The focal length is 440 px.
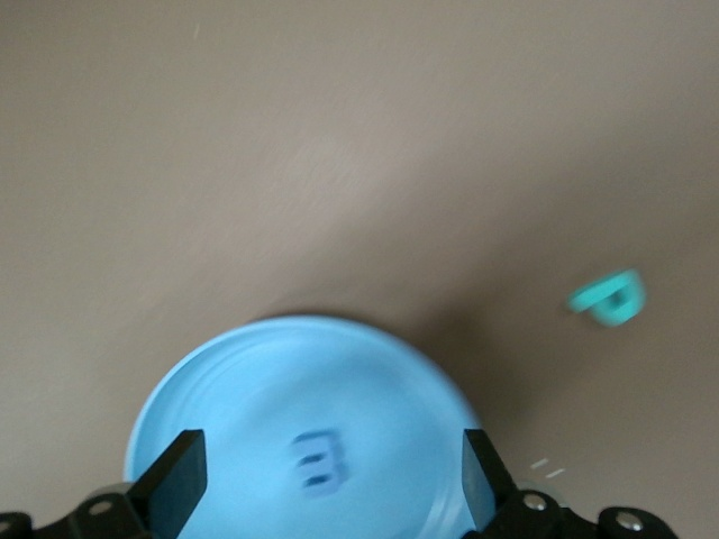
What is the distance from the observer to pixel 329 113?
231 millimetres

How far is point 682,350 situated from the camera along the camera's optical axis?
0.243 m

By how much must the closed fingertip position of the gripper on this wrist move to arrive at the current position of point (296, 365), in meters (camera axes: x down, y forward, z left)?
(-0.012, 0.077, 0.027)

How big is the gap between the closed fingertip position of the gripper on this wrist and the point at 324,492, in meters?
0.110

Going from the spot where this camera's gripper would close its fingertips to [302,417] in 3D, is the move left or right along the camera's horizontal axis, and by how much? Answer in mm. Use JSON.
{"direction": "left", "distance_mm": 24}

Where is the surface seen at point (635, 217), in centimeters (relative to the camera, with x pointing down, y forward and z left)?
(-3.1, 23.4, -14.7)

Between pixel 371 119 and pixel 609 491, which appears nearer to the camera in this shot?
pixel 371 119

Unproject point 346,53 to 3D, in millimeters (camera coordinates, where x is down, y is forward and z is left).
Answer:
(-116, 227, 9)

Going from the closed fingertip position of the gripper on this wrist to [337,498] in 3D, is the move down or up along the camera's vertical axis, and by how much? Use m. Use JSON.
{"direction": "down", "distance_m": 0.069}

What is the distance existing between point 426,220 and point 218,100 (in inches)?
5.08

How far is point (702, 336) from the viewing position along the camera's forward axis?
24.2cm

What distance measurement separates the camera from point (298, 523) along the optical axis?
0.257 m

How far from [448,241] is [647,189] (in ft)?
0.359

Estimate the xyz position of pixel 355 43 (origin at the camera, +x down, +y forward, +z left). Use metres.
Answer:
(-0.121, 0.226, 0.004)

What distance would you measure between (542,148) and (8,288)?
0.312 meters

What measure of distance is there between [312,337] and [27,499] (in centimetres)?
21.6

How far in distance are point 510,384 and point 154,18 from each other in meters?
0.279

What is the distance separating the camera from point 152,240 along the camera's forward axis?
0.245 m

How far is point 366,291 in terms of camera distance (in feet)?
0.800

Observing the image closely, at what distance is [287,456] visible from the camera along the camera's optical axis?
0.251 metres

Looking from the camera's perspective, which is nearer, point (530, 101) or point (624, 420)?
point (530, 101)

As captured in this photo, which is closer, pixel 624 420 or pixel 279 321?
pixel 279 321

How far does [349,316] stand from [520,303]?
9.6 centimetres

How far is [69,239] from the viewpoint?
0.246m

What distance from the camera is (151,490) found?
0.374 ft
